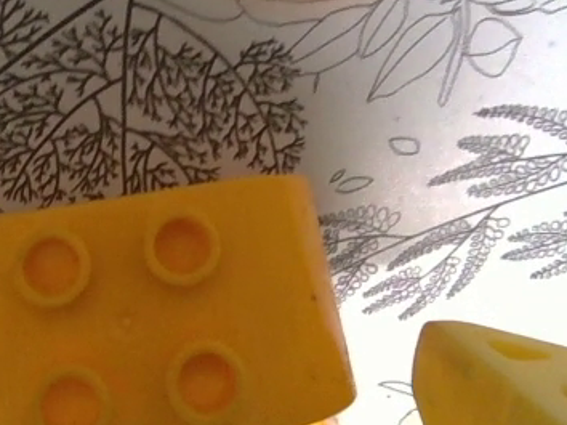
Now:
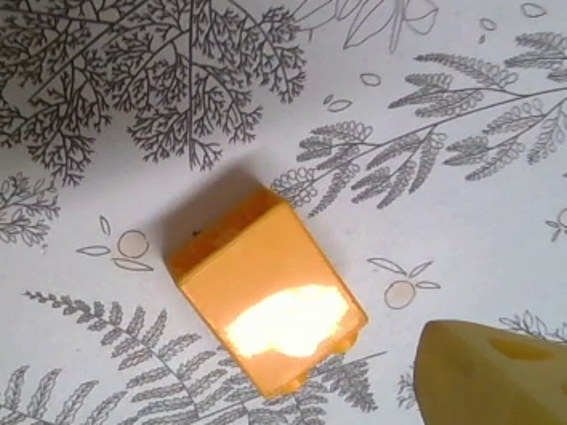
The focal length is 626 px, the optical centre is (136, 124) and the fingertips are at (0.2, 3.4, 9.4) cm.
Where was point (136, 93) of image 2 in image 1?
[39, 175]
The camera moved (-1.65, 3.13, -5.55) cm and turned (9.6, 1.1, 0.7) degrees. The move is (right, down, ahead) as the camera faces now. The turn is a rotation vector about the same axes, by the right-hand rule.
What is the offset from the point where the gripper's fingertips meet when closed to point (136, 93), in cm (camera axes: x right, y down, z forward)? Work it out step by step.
Same point in image 1: (39, 175)
Lens distortion: small
With the camera's turn undone = (39, 175) rotated by (-9.6, -1.1, -0.7) degrees = (25, 285)
Disparity in y = 285 - 93 = 192 px
Pixels from centre = 285 - 124 = 161 px
Depth = (focal length * move down - pixels from centre * move ahead) / disparity = (626 * 3.13 - 161 * (-5.55)) / 192 = (1959.38 - (-893.55)) / 192 = 2852.93 / 192 = 14.9 cm
Right of the camera = (x - centre x) * depth / focal length = (136 - 136) * 14.9 / 626 = 0.0 cm
Down from the camera = (y - centre y) * depth / focal length = (93 - 124) * 14.9 / 626 = -0.7 cm
From the fingertips = (right, down, depth) - fingertips = (0.0, -0.7, 14.9) - (0.2, 3.4, 9.4) = (-0.2, -4.1, 5.5) cm
If I closed now, would that point be between the fingertips? no
